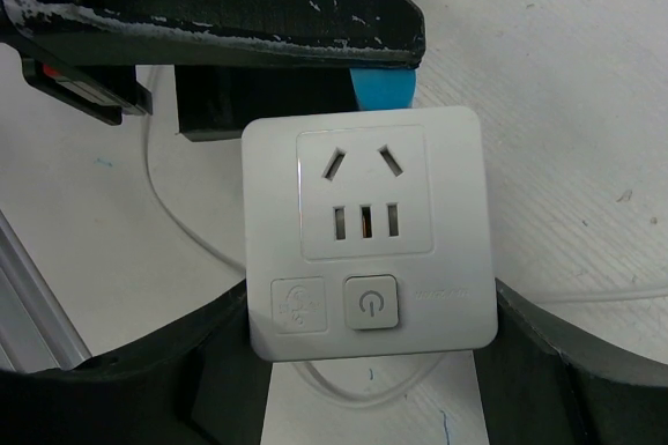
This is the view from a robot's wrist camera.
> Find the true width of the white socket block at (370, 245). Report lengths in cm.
Approx. 5.7 cm
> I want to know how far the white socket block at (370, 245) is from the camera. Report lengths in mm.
Approx. 106 mm
